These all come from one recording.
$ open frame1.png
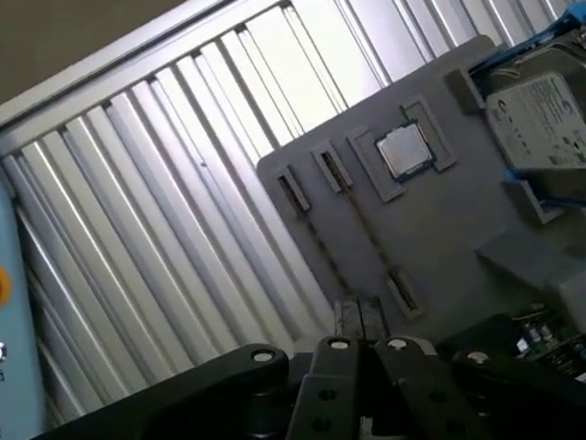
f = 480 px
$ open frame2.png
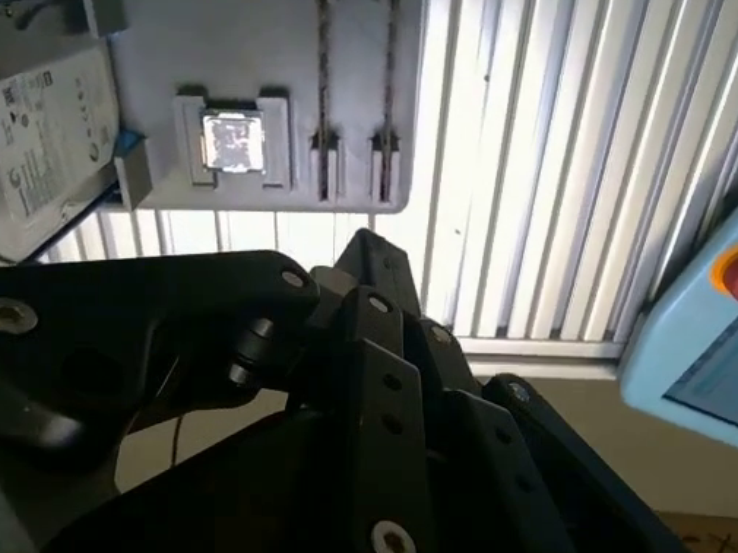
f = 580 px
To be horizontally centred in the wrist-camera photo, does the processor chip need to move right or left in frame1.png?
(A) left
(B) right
A

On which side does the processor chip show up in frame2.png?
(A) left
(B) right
A

